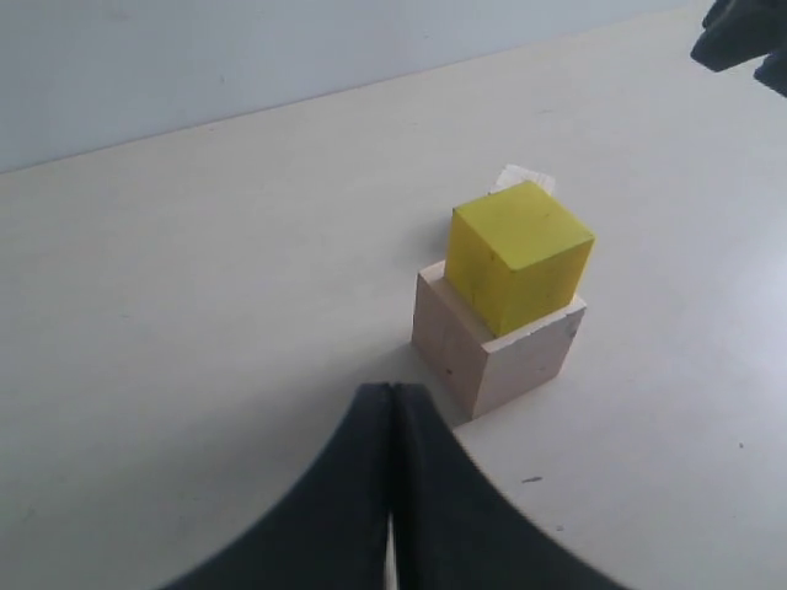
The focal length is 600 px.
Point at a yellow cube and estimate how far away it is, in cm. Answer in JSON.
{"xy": [518, 246], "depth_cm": 33.5}
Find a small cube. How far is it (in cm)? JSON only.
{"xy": [487, 369], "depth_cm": 37.4}
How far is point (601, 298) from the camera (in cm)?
50.2
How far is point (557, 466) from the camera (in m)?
0.40
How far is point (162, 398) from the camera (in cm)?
41.8
